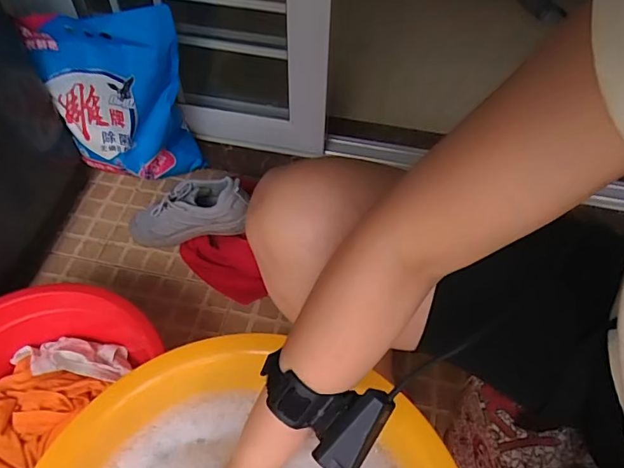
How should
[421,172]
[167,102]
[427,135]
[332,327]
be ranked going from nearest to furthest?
[421,172], [332,327], [167,102], [427,135]

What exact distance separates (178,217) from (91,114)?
0.272 metres

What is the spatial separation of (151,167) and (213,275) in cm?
28.7

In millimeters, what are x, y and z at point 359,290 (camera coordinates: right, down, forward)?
(33, 40, 334)

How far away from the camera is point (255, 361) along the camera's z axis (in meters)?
0.495

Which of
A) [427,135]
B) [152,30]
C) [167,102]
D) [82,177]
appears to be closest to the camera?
[152,30]

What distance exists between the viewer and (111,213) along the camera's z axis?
1.054m

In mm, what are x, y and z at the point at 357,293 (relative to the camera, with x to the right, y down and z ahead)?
(32, 42, 335)

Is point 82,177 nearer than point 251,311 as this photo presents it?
No

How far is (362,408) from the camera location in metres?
0.360

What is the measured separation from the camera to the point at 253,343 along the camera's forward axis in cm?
47.8

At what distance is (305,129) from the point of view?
1.109 m

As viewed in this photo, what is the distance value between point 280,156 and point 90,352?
0.609m

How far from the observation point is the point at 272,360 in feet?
1.256

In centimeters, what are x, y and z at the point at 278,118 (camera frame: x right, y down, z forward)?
(-7.8, -26.6, 110.0)

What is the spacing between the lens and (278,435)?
37.3 centimetres

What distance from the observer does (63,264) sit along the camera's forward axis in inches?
38.27

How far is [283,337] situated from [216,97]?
779 millimetres

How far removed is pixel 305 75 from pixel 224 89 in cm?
20.0

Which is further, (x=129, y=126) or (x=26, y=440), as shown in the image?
(x=129, y=126)

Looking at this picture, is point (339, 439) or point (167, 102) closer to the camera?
point (339, 439)

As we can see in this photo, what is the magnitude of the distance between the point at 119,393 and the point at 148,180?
70.0 centimetres

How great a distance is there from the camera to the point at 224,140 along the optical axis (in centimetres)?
115.9
